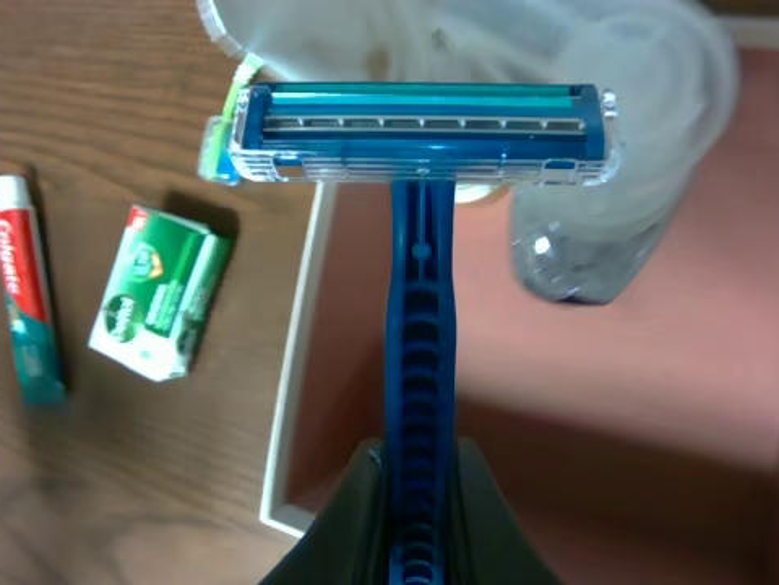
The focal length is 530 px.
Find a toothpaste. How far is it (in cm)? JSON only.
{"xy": [17, 236], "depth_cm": 32.7}
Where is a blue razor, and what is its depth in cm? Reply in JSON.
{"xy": [416, 137], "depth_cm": 6.1}
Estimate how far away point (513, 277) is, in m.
0.260
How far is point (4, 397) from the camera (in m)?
0.351
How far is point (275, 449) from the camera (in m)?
0.193
